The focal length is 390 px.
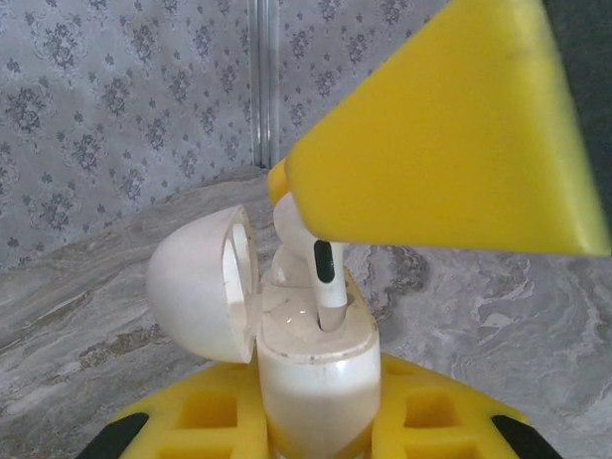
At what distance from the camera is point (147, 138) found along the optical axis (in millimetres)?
600

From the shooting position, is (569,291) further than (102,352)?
Yes

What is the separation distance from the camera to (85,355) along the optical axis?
13.47 inches

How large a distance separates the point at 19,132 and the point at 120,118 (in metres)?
0.131

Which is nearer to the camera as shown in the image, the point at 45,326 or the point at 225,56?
the point at 45,326

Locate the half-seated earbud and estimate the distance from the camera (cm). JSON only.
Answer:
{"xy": [326, 276], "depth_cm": 6.7}

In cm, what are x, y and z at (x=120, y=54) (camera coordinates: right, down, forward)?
(-25.2, -23.8, 52.9)

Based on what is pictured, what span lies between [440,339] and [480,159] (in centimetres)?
36.5

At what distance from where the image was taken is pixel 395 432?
2.26 inches

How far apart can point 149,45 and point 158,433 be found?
2.033ft

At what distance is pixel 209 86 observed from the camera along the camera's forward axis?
0.681m

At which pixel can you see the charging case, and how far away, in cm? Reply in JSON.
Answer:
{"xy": [318, 373], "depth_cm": 5.5}

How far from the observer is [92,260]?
1.546ft

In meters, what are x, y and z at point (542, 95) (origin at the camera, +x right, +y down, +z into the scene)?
(0.024, -0.014, 0.039)

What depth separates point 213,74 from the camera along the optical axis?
0.682 metres

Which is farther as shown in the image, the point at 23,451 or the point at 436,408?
the point at 23,451

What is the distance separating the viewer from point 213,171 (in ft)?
2.443

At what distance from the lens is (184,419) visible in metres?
0.064

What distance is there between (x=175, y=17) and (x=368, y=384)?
2.173 ft
